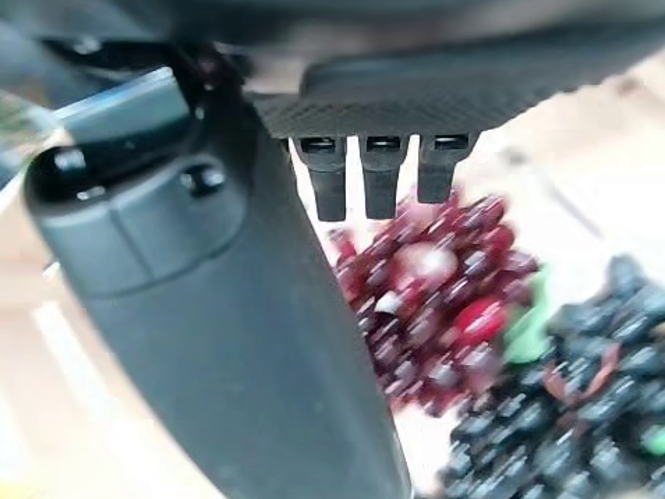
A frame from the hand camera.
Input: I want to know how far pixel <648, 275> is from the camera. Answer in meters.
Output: ~0.208 meters
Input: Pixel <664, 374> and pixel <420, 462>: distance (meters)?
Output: ~0.130 meters
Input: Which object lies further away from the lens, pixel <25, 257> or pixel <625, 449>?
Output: pixel <25, 257>
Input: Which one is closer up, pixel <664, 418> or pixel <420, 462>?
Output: pixel <664, 418>
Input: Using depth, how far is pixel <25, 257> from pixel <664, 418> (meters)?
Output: ~0.328 meters
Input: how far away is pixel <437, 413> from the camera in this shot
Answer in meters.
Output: ~0.209 meters
